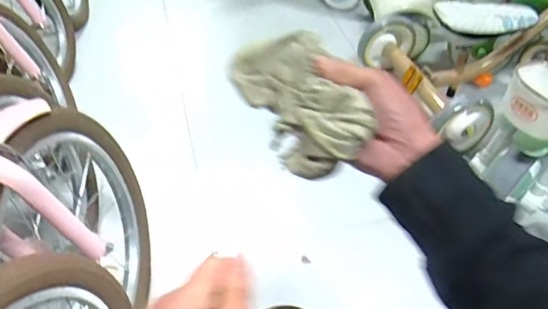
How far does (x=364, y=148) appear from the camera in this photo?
14.34 inches

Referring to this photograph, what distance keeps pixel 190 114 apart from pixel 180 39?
15.84 inches

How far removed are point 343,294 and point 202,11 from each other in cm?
113.1

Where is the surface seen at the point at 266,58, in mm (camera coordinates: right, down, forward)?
(-7, -81, 407)

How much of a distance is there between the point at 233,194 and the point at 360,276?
12.78 inches

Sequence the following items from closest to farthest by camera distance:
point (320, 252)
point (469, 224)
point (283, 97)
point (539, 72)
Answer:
point (469, 224), point (283, 97), point (539, 72), point (320, 252)

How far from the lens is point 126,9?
178.9cm

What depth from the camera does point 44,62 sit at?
118.1 centimetres

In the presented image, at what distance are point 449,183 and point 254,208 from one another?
71.9 cm

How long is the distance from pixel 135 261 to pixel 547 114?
2.538ft

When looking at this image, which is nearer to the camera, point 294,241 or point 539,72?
point 539,72

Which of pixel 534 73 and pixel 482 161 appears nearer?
pixel 534 73

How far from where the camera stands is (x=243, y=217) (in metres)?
1.05

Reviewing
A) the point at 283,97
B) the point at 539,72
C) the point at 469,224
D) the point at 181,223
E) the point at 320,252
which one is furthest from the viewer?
the point at 181,223

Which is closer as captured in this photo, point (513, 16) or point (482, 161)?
point (482, 161)

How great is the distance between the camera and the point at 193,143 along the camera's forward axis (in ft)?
4.14

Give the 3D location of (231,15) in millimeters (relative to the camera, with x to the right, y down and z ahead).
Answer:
(-166, -538, 1858)

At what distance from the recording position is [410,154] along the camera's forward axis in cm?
35.9

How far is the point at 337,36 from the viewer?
64.97 inches

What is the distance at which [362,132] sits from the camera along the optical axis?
13.85 inches

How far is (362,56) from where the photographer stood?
1473 millimetres

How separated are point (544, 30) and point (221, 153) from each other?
1.05 meters

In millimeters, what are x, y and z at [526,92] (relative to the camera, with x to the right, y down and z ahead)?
(439, -108, 833)
